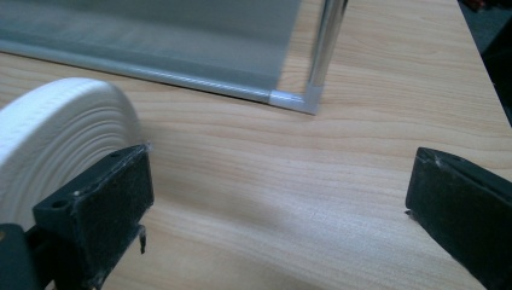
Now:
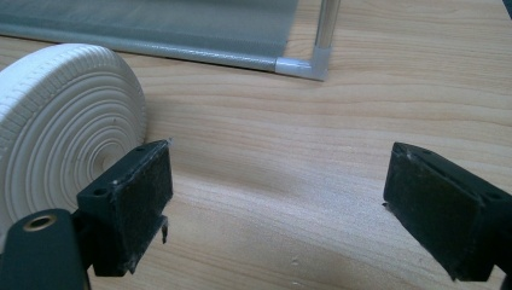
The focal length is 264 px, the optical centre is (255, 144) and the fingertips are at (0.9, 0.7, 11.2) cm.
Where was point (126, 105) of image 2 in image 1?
[123, 137]
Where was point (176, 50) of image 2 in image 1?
[172, 76]
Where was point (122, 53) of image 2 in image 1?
[117, 76]
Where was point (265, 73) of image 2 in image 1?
[258, 103]
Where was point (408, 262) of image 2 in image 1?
out of view
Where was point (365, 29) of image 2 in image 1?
[353, 65]
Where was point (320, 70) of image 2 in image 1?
[312, 105]
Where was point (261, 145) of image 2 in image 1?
[254, 178]
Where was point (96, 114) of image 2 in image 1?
[94, 148]
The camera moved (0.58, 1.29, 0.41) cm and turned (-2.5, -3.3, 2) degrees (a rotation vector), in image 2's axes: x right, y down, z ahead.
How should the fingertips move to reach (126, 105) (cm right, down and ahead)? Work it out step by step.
Match in image 1: (123, 137)
Lens distortion: small
With the camera's turn undone = (123, 137) rotated by (2.5, 3.3, -2) degrees = (141, 130)
Disparity in y = 130 - 105 = 25 px
Pixels from centre = 130 - 144 = -14 px
Depth = (focal length * move down - pixels from centre * move ahead) / disparity = (264 * 1.29 - (-14) * 0.41) / 25 = (340.56 - (-5.74)) / 25 = 346.3 / 25 = 13.9 cm
Right of the camera = (x - centre x) * depth / focal length = (126 - 255) * 13.9 / 264 = -6.8 cm
Down from the camera = (y - centre y) * depth / focal length = (105 - 144) * 13.9 / 264 = -2.1 cm
Offset = (right, down, depth) - fingertips = (-6.8, -2.1, 13.9) - (0.9, 0.7, 11.2) = (-7.7, -2.8, 2.7) cm
If I closed now, would that point be between the fingertips? no
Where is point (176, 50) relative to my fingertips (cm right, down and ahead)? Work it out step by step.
Match in image 1: (172, 76)
Lens distortion: small, but the parallax is too slight for a reliable depth
Estimated depth: about 19.9 cm
Right of the camera = (x - centre x) * depth / focal length = (176 - 255) * 19.9 / 264 = -6.0 cm
Down from the camera = (y - centre y) * depth / focal length = (50 - 144) * 19.9 / 264 = -7.1 cm
Offset = (right, down, depth) - fingertips = (-6.0, -7.1, 19.9) - (0.9, 0.7, 11.2) = (-6.9, -7.8, 8.7) cm
If I closed now, would that point be between the fingertips? no
